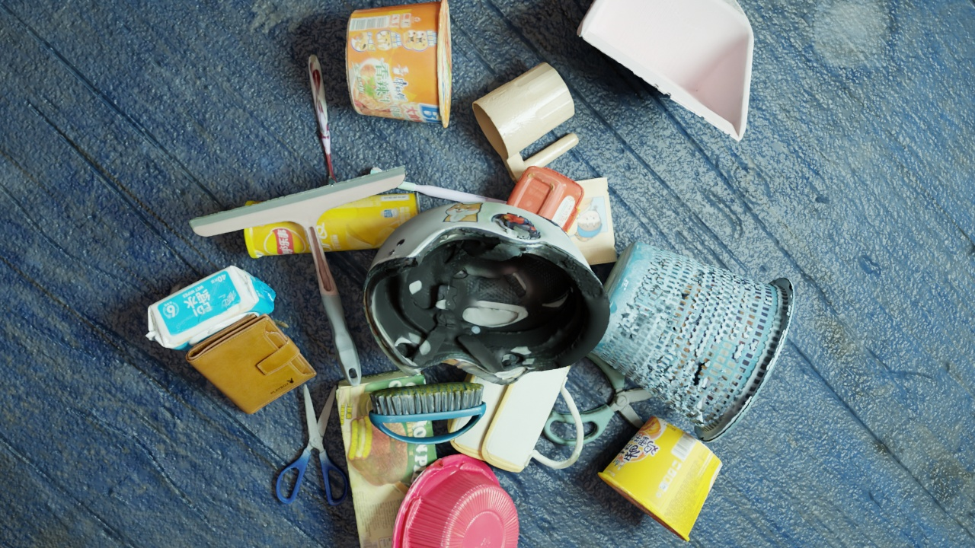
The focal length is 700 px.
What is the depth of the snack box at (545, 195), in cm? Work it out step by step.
Opposite edges: (515, 184), (577, 213)
Actual size across the view ≈ 8.7 cm
Size in pixels = √((577 - 515)² + (213 - 184)²) = 68 px
Distance = focal length × actual size / size in pixels = 700 × 8.7 / 68 = 89.6 cm
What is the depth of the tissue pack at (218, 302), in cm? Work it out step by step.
Opposite edges: (146, 335), (266, 284)
Actual size across the view ≈ 16.0 cm
Size in pixels = √((266 - 146)² + (335 - 284)²) = 130 px
Distance = focal length × actual size / size in pixels = 700 × 16.0 / 130 = 86.2 cm
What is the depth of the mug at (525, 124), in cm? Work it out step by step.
Opposite edges: (490, 144), (572, 98)
Actual size across the view ≈ 12.1 cm
Size in pixels = √((572 - 490)² + (144 - 98)²) = 94 px
Distance = focal length × actual size / size in pixels = 700 × 12.1 / 94 = 90.1 cm
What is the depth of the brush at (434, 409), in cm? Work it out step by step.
Opposite edges: (369, 418), (485, 408)
Actual size across the view ≈ 14.2 cm
Size in pixels = √((485 - 369)² + (418 - 408)²) = 116 px
Distance = focal length × actual size / size in pixels = 700 × 14.2 / 116 = 85.7 cm
